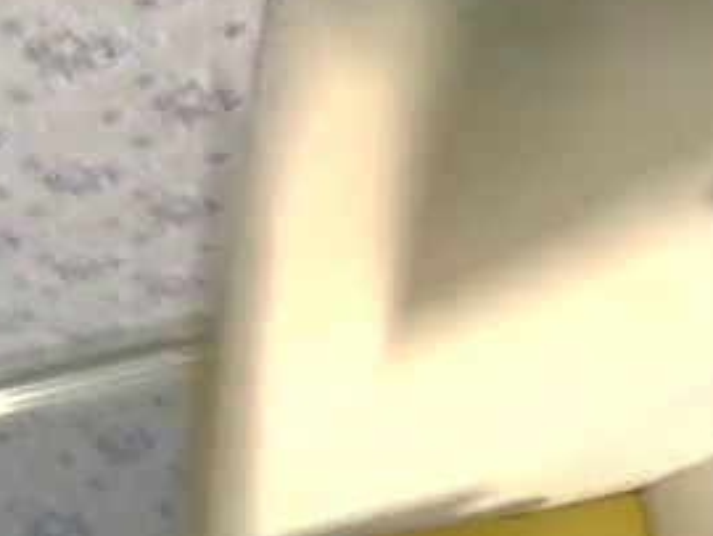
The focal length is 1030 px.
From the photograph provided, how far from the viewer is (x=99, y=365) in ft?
2.704

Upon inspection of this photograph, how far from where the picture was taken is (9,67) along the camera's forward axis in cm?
50.5

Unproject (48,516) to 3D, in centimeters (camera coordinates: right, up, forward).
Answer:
(-23.8, -19.3, 77.7)

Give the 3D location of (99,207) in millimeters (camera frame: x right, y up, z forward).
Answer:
(-163, 38, 647)

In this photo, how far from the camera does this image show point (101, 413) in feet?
2.703

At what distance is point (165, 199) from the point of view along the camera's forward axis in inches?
26.07

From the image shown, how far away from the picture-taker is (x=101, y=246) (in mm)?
693

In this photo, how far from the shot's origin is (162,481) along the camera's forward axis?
80.7cm

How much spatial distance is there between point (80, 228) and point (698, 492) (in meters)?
0.488

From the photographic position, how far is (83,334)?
0.804 metres

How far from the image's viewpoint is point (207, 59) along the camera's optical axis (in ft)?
1.804

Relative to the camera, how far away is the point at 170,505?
31.49 inches

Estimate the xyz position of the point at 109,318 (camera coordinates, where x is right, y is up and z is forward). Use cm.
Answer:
(-19.3, -4.0, 79.4)
